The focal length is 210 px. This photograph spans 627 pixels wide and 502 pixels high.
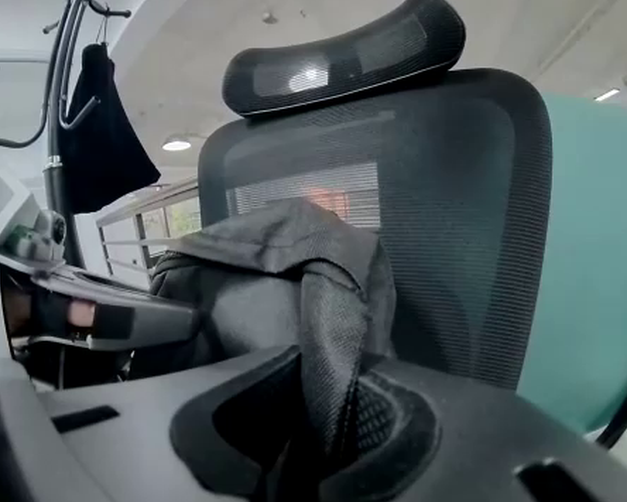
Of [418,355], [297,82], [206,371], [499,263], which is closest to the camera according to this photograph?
[206,371]

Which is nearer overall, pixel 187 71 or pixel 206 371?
pixel 206 371

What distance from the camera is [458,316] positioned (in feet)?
0.691

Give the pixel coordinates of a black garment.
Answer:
(105,144)

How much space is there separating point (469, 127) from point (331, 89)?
189 mm

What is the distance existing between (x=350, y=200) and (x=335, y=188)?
0.086ft

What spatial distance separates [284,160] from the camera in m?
0.296

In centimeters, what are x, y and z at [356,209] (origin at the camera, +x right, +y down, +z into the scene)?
(5.4, -5.1, 26.2)

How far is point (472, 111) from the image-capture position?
185 mm

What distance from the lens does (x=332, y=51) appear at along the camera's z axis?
0.827 ft

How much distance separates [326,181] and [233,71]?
0.250 meters

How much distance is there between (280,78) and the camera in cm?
27.7

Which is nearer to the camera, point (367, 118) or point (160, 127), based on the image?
point (367, 118)

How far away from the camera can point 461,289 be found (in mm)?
210

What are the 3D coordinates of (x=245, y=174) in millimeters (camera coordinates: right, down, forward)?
(-111, -122, 322)

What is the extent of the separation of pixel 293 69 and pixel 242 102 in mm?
96

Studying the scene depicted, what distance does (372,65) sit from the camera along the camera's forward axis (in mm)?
226

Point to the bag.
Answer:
(270, 252)

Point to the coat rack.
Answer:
(78, 12)

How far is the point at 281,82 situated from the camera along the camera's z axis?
10.91 inches
